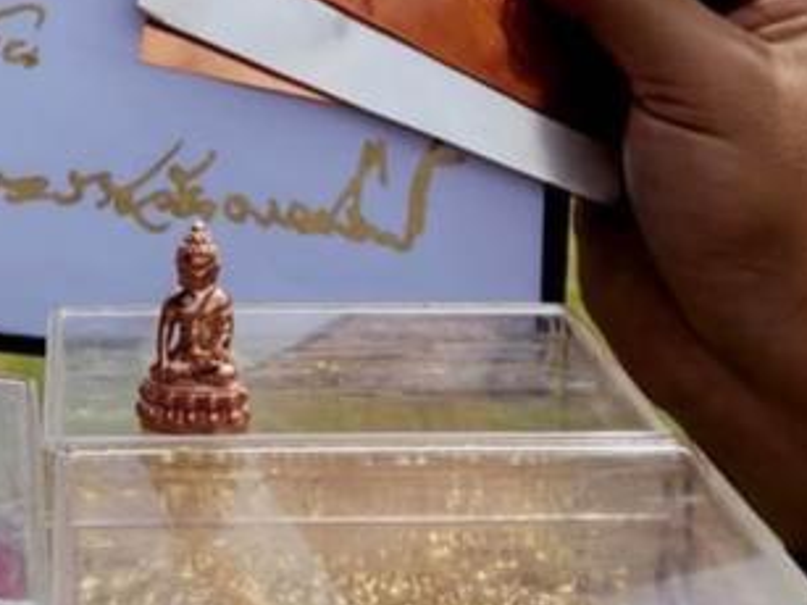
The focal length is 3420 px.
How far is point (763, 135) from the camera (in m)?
0.766
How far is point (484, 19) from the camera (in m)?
0.813
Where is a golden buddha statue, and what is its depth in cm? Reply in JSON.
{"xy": [195, 351], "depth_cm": 75.0}
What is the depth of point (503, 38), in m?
0.813
